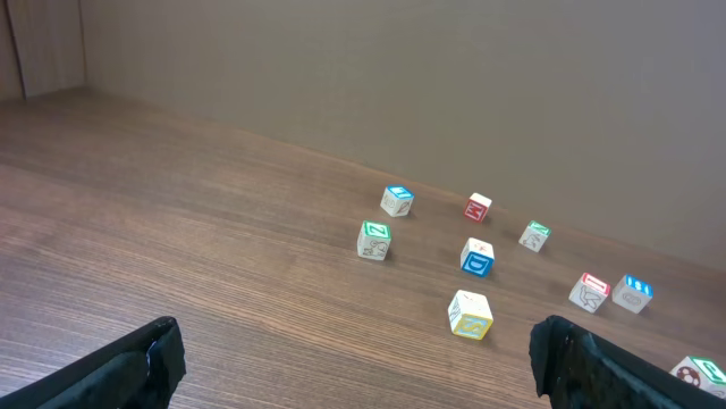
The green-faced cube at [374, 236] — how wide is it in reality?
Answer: Roughly 3.3 cm.
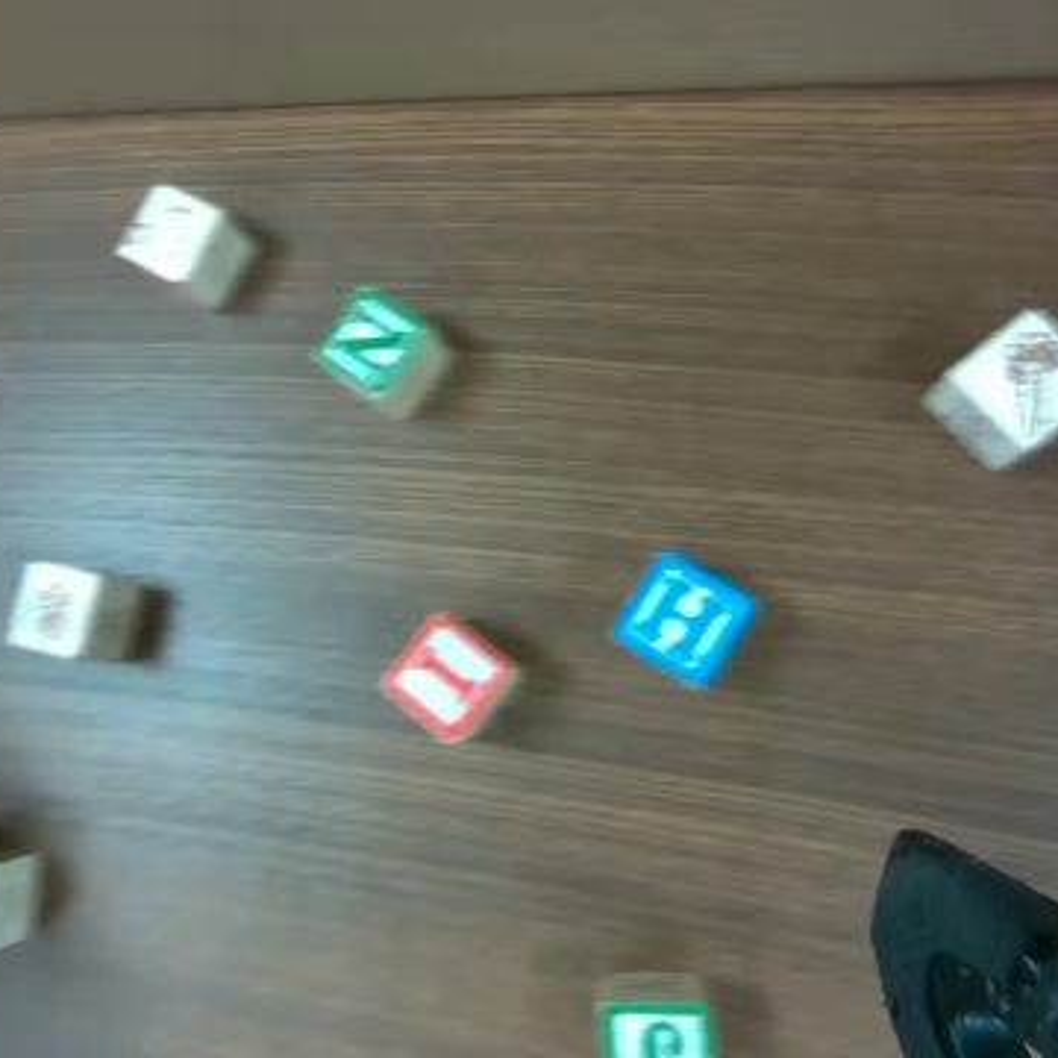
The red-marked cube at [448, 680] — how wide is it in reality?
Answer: Roughly 3.3 cm.
